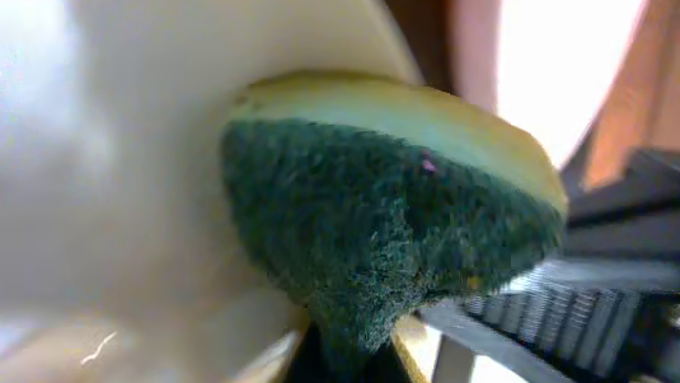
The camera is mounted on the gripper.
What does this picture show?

A close-up shows a sponge with a dark green scrubbing side and a pale yellow side, next to a smooth whitish surface and black ridged gripper parts.

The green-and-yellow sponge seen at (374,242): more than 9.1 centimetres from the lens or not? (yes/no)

no

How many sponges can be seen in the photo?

There is one sponge.

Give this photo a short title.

Sponge beside a gripper

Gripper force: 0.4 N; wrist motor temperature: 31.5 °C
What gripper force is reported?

The reported gripper force is 0.4 N.

